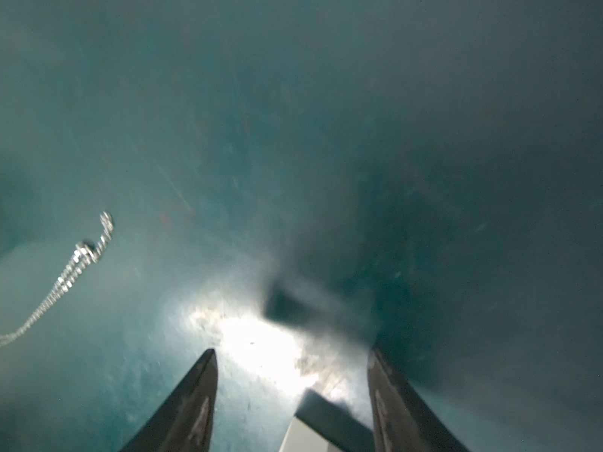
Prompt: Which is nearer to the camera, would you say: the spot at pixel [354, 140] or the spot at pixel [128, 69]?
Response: spot at pixel [354, 140]

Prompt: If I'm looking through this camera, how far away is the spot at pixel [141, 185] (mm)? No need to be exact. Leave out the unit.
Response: 125

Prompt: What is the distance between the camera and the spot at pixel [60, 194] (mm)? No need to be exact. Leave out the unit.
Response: 141

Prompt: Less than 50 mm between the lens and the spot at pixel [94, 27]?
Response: nope

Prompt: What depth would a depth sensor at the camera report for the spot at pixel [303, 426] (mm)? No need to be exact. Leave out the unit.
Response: 112

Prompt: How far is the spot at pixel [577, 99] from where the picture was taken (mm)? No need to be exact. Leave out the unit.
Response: 79

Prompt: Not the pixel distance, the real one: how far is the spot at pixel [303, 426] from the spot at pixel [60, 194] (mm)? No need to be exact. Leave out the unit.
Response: 176

